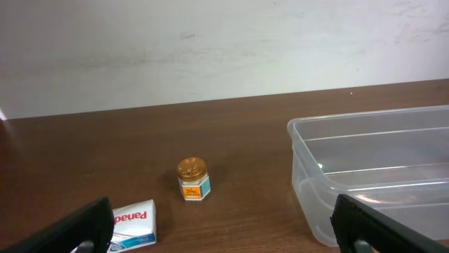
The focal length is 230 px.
In the left-right direction, how far is the container at (372, 155) from the fingers?
=> Estimate: 8.4 inches right.
The gripper tips — how far from the jar at (192, 169)?
=> Roughly 8.2 inches.
Approach-axis distance from fingertips to the container at (372, 155), please.
=> Around 8.1 inches to go.
